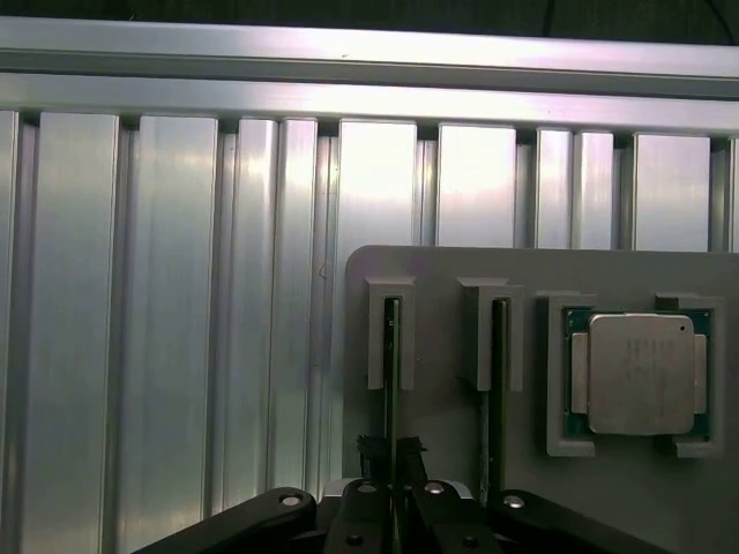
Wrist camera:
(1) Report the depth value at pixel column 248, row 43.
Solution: 181 millimeters
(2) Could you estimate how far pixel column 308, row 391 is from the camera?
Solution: 179 millimeters
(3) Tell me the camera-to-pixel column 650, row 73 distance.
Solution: 183 millimeters
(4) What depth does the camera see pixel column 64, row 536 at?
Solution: 176 millimeters
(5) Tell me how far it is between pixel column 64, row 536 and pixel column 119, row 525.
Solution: 22 millimeters
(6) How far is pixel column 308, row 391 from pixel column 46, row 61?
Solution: 169 millimeters
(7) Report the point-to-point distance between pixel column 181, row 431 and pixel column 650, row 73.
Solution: 237 millimeters
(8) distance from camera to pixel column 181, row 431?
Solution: 178 millimeters
